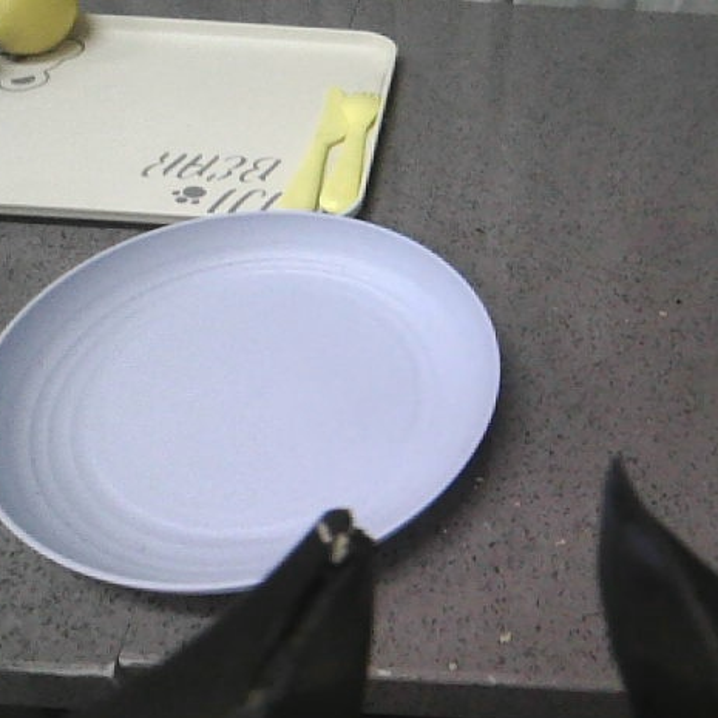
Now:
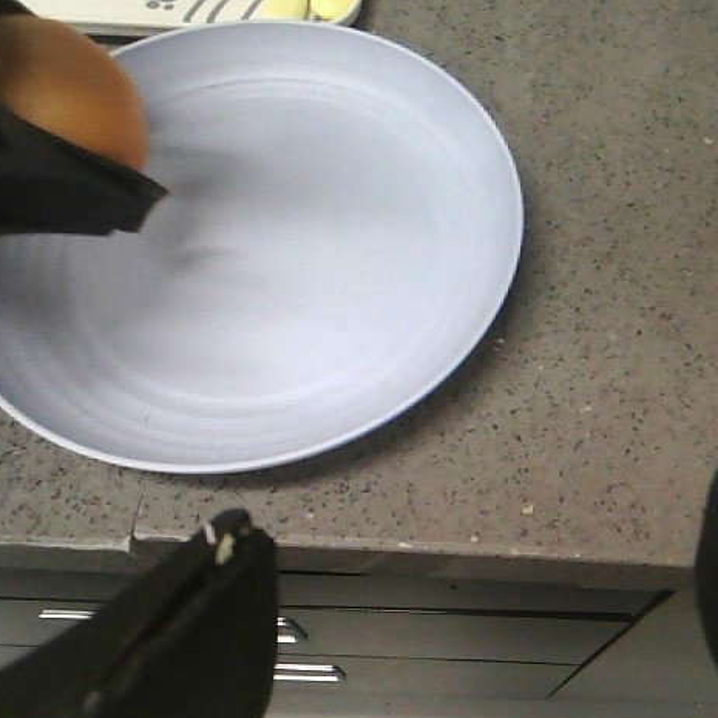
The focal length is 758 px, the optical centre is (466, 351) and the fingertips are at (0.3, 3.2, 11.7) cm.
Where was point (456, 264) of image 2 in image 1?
[439, 411]
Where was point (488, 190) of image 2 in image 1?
[469, 348]
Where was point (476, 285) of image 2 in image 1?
[456, 430]
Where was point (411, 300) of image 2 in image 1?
[396, 442]
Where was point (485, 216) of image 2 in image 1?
[466, 370]
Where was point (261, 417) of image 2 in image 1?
[249, 547]
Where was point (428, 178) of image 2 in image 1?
[416, 340]
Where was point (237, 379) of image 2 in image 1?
[228, 513]
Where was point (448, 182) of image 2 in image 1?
[434, 343]
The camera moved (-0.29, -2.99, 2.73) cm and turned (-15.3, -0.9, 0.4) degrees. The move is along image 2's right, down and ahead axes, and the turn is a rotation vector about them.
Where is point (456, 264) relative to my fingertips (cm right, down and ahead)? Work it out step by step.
Match in image 1: (439, 411)
Lens distortion: small
Corrected for the turn = (439, 411) rotated by (15.3, 0.9, -0.4) degrees = (450, 207)
Shift in y = 207 − 264 = -57 px
Pixels from centre = 207 − 351 = -144 px
Depth = (focal length × move down − pixels from centre × move ahead) ÷ shift = (758 × (-2.99) − (-144) × 2.73) ÷ (-57) = (-2266.42 − (-393.12)) ÷ (-57) = -1873.3 ÷ (-57) = 32.9 cm
Right of the camera = (x − centre x) × depth ÷ focal length = (456 − 466) × 32.9 ÷ 758 = -0.4 cm
Down from the camera = (y − centre y) × depth ÷ focal length = (264 − 351) × 32.9 ÷ 758 = -3.8 cm
Offset = (right, down, depth) − fingertips = (-0.4, -3.8, 32.9) − (0.3, 3.2, 11.7) = (-0.7, -7.0, 21.2) cm
Between the fingers? no
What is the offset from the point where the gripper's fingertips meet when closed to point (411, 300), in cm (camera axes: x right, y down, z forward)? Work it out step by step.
Match in image 1: (396, 442)
Lens distortion: small
Corrected for the turn = (396, 442) rotated by (15.3, 0.9, -0.4) degrees = (408, 239)
Shift in y = 239 − 300 = -61 px
Pixels from centre = 239 − 351 = -112 px
Depth = (focal length × move down − pixels from centre × move ahead) ÷ shift = (758 × (-2.99) − (-112) × 2.73) ÷ (-61) = (-2266.42 − (-305.76)) ÷ (-61) = -1960.66 ÷ (-61) = 32.1 cm
Right of the camera = (x − centre x) × depth ÷ focal length = (411 − 466) × 32.1 ÷ 758 = -2.3 cm
Down from the camera = (y − centre y) × depth ÷ focal length = (300 − 351) × 32.1 ÷ 758 = -2.2 cm
Offset = (right, down, depth) − fingertips = (-2.3, -2.2, 32.1) − (0.3, 3.2, 11.7) = (-2.6, -5.4, 20.4) cm
Between the fingers? no
